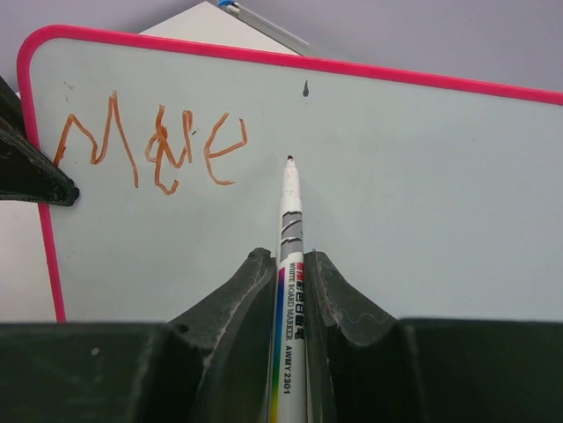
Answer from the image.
Work out whether the marker at pixel (289, 211) or the point at (486, 269) is the more distant one.
Answer:
The point at (486, 269)
How far is the point at (135, 259) from me, looking through this camera? Measure in cm. A rough figure will do.
Answer:
~23 centimeters
Depth to the point at (508, 107), please. Measure in cm. A rough figure will do.
Answer:
~19 centimeters
How far off is the point at (186, 25) from whoever took this picture? Measure in cm. A rough figure will do.
Answer:
~66 centimeters
What's the z-distance of the point at (222, 269) from the camera? Measure in cm. A rough figure will do.
Answer:
~23 centimeters
depth of the point at (325, 322)
Measure in cm. A rough figure will do.
Answer:
~8 centimeters
